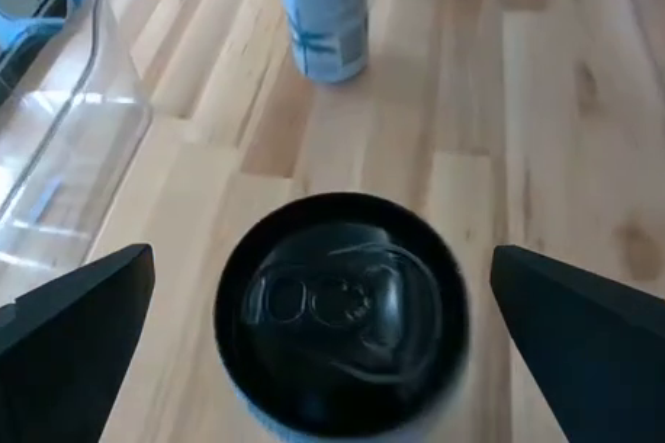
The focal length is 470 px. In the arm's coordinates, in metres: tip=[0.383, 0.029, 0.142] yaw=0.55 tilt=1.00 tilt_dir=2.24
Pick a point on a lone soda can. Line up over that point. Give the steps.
Lone soda can: pixel (343, 301)
Spot straight below the gripper: (329, 267)
Gap right in the image ≈ 0.002 m
Gap up in the image ≈ -0.010 m
Image right, in the arm's axes = (cos(yaw), sin(yaw)) = (cos(0.55), sin(0.55)) = (0.853, 0.523)
Image up, in the arm's axes = (-sin(yaw), cos(yaw)) = (-0.523, 0.853)
Move = gap right × image right + gap up × image up = 0.002 × (0.853, 0.523) + (-0.010) × (-0.523, 0.853) = (0.007, -0.007) m
Target = tip + move = (0.383, 0.029) + (0.007, -0.007) = (0.390, 0.022) m
Distance to move = √(0.007² + (-0.007)²) = 0.010 m
Lined up already (within 0.02 m)? 0.010 < 0.02, so yes
